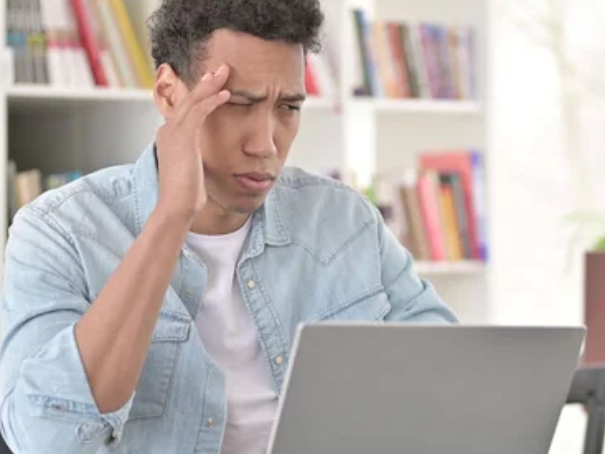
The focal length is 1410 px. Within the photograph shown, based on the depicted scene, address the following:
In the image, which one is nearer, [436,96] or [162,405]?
[162,405]

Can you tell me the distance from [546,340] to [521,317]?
10.4 ft

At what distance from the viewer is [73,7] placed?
3379mm

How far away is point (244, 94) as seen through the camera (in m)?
1.65

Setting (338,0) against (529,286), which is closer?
(338,0)

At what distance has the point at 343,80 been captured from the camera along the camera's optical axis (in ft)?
11.9

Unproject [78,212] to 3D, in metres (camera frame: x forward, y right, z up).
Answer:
(1.65, -0.26, 0.02)

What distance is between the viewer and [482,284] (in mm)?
3800

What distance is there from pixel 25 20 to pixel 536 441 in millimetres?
2327

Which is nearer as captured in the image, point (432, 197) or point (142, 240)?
point (142, 240)

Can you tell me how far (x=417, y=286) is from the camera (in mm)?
1853

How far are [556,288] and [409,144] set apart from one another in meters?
0.76

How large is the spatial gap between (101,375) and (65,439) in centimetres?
7

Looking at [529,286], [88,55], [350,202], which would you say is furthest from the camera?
[529,286]

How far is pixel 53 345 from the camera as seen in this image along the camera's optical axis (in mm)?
1455

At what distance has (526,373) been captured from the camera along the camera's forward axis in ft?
3.86

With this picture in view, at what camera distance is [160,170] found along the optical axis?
5.28 ft

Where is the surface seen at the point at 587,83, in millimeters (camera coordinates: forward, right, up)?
(4831, 978, 492)

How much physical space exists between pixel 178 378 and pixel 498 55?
3151 mm

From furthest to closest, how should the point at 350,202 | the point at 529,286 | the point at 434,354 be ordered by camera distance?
the point at 529,286 → the point at 350,202 → the point at 434,354

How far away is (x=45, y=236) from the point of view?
1.60 m

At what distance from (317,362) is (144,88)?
2.42m

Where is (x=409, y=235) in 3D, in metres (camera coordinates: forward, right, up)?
(3.75, 0.28, -0.02)
